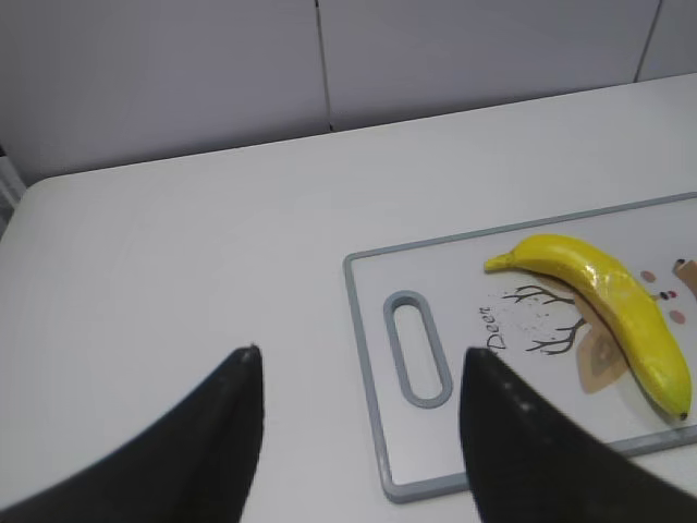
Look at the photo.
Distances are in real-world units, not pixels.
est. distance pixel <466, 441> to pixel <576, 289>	39.2 cm
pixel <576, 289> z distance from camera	46.6 cm
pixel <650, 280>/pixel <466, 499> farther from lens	pixel <650, 280>
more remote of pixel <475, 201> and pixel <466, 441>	pixel <475, 201>
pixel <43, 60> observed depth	60.2 cm
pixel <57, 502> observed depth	6.3 cm
